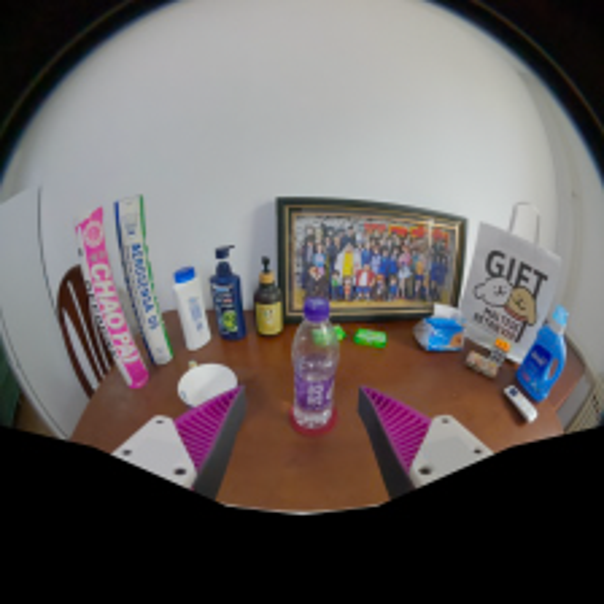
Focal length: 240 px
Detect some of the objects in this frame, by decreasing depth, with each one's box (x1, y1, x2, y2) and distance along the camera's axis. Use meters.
framed group photo: [278, 197, 466, 321], 0.637 m
blue tissue pack: [413, 315, 464, 351], 0.538 m
dark blue pump bottle: [210, 245, 245, 340], 0.517 m
white shampoo bottle: [173, 267, 210, 351], 0.488 m
white bowl: [178, 364, 237, 407], 0.351 m
clear plastic water bottle: [291, 297, 340, 431], 0.289 m

